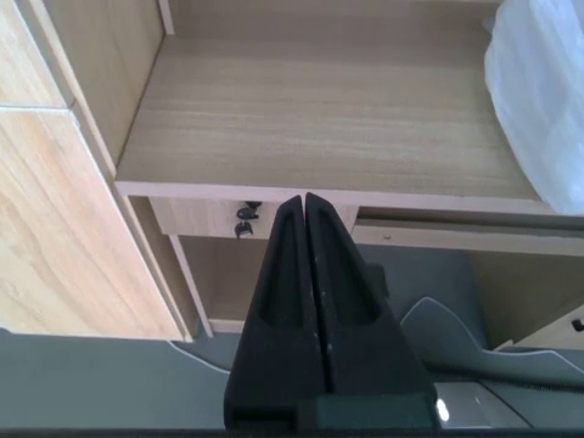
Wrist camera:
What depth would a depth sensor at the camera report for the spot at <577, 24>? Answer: Maybe 515mm.
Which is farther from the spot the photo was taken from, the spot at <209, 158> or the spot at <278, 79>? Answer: It's the spot at <278, 79>.
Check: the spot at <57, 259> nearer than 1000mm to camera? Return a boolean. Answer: true
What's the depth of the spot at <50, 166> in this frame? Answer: Maybe 480mm.
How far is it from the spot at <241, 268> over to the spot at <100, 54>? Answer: Around 720mm, point to point.
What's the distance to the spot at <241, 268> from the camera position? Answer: About 1096mm.
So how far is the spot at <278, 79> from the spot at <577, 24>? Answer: Estimated: 381mm.
